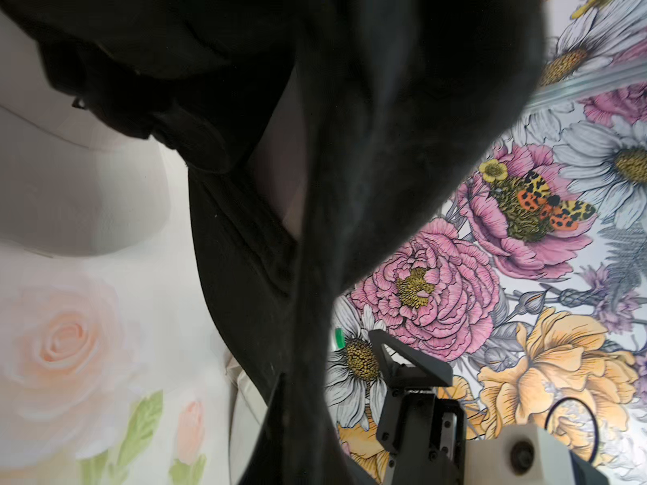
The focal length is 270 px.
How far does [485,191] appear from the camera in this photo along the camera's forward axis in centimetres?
73.8

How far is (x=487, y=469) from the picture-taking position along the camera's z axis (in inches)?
8.01

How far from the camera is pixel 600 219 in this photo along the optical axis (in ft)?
2.257

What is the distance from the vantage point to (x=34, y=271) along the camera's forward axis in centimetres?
15.8

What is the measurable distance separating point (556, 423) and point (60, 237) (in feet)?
3.062

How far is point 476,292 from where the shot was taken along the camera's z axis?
719mm

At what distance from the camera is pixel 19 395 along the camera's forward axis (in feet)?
0.466

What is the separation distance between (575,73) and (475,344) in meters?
0.641

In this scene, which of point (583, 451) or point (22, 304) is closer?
point (22, 304)

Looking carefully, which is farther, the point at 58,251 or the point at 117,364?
the point at 117,364

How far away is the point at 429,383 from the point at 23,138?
14.44 inches

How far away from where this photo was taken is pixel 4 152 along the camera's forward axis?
0.151m

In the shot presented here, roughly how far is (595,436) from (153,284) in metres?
0.902

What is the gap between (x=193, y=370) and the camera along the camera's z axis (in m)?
0.281

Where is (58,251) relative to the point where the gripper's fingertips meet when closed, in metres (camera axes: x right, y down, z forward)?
(-0.176, -0.042, 0.077)

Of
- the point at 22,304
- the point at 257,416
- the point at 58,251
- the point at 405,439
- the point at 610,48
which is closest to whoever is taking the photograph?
the point at 22,304

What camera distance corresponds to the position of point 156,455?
220mm

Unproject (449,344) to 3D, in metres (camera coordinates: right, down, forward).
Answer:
(0.311, 0.236, 0.717)

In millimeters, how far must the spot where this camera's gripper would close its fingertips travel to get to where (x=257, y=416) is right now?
311

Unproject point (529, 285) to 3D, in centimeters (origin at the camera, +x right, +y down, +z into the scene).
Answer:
(48.8, 9.6, 70.0)

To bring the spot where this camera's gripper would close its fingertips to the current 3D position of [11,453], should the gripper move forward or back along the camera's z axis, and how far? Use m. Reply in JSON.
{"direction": "forward", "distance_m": 0.039}

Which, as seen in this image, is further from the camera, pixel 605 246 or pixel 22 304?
pixel 605 246

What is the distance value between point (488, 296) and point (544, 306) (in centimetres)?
11.5

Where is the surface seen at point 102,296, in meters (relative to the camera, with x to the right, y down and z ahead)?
(-0.173, 0.040, 0.199)

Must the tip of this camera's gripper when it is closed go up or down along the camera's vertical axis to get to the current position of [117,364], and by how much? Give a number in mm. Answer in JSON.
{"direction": "down", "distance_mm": 42}

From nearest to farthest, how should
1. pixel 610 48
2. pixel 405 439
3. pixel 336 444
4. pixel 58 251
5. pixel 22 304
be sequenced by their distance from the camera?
pixel 336 444
pixel 22 304
pixel 58 251
pixel 405 439
pixel 610 48

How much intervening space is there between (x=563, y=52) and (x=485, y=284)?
48.7 centimetres
